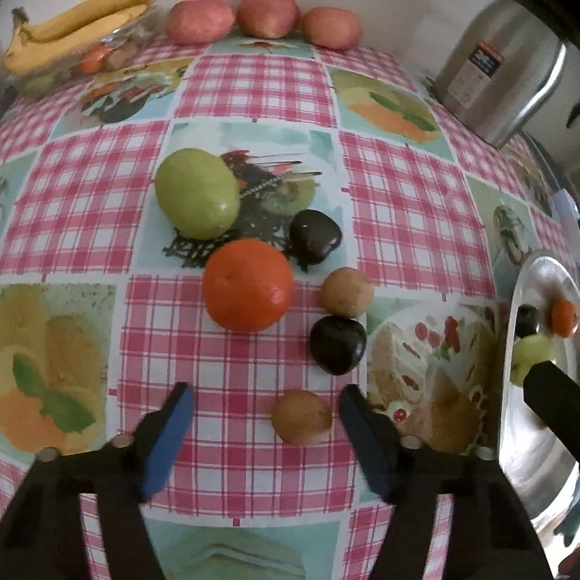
Plotting raw top-origin pixel (x, y) centers on a standard y-up chart, which point sits nearer the chart's bottom, the green fruit at [196, 192] or the dark plum?
=> the green fruit
If this photo were flipped upside down, would the green fruit at [196, 192] appear above the dark plum?
=> no
